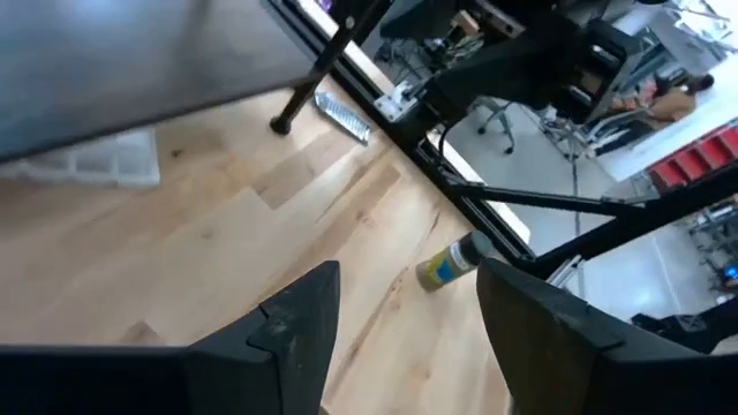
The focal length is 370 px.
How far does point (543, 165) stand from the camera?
4.096 metres

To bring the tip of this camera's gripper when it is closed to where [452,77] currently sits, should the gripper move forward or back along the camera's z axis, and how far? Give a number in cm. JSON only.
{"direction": "forward", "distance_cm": 11.6}

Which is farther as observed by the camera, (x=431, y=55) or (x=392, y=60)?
(x=431, y=55)

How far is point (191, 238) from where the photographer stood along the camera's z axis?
1.181 feet

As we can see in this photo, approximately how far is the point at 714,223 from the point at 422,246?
19.310 ft

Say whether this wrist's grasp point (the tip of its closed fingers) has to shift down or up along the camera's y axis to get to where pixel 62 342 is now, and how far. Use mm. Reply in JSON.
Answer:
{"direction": "down", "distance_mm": 74}

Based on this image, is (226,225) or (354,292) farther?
(354,292)

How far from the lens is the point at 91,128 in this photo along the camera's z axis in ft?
0.783

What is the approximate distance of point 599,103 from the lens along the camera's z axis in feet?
0.737

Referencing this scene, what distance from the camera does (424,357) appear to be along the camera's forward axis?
0.465 meters

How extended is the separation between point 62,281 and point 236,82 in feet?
0.706

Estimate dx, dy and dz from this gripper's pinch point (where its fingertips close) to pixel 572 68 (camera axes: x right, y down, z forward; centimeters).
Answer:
(11.1, -10.5, 11.4)

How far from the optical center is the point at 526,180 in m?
3.502

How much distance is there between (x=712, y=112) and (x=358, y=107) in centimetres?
540.1

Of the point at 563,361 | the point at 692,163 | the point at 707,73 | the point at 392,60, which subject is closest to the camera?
the point at 563,361

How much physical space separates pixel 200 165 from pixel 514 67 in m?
0.333

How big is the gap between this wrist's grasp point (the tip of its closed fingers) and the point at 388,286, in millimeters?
389

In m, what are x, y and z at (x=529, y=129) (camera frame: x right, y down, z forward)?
(1.880, -0.968, 4.416)

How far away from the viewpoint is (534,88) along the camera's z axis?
245 mm

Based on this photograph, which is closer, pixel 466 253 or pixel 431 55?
pixel 466 253

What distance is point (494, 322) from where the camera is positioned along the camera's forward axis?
0.094 meters

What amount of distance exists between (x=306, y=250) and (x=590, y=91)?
0.322 m

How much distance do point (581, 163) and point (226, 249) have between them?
17.015ft

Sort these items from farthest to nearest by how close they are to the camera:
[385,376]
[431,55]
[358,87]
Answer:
[431,55] → [358,87] → [385,376]

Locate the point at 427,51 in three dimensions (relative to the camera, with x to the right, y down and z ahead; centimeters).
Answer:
(49.5, -141.8, 330.0)

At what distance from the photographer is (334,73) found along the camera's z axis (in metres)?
0.685

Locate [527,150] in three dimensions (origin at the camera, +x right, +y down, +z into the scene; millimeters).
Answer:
(1670, -650, 3983)
